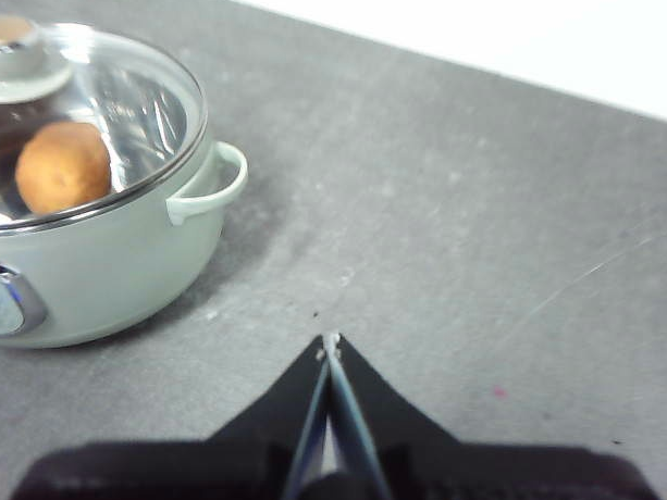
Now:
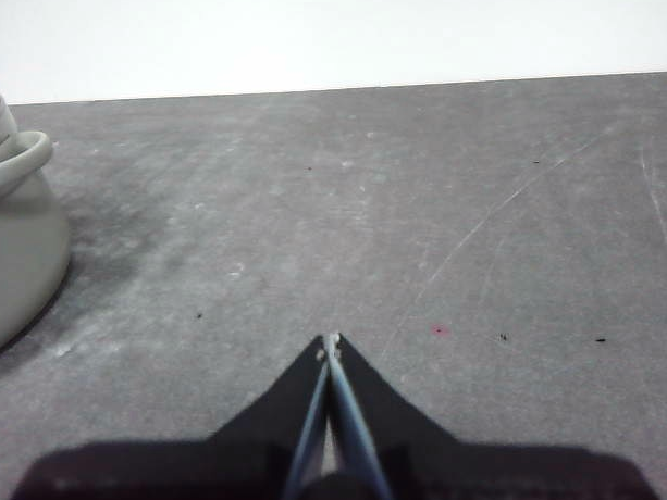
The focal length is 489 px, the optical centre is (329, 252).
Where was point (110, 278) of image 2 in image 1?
[245, 249]
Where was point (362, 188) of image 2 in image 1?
[464, 214]
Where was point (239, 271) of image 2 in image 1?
[349, 277]
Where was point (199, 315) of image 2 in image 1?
[315, 314]
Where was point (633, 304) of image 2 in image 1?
[652, 419]
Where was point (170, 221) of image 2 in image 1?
[294, 198]
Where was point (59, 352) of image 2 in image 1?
[209, 315]
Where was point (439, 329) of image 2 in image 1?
[499, 392]
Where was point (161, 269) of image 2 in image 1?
[286, 252]
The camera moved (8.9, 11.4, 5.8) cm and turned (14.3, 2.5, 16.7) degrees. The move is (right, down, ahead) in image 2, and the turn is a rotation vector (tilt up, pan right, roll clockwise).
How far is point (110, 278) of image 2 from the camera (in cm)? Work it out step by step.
In image 1: (245, 249)
Lens distortion: small
Without the rotation = (245, 249) rotated by (-14.3, -2.5, -16.7) degrees = (241, 401)
Parallax in x = 241 − 110 = 131 px
Pixels from centre = 241 − 329 = -88 px
Depth = (focal length × move right − pixels from centre × move ahead) / parallax = (489 × 8.9 − (-88) × 5.8) / 131 = (4352.1 − (-510.4)) / 131 = 4862.5 / 131 = 37.1 cm
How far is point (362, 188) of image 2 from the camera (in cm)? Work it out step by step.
In image 1: (464, 214)
Lens distortion: small
Without the rotation = (464, 214) rotated by (-14.3, -2.5, -16.7) degrees = (443, 301)
Parallax in y = 301 − 188 = 113 px
Pixels from centre = 301 − 252 = 49 px
Depth = (focal length × move down − pixels from centre × move ahead) / parallax = (489 × 11.4 − 49 × 5.8) / 113 = (5574.6 − 284.2) / 113 = 5290.4 / 113 = 46.8 cm
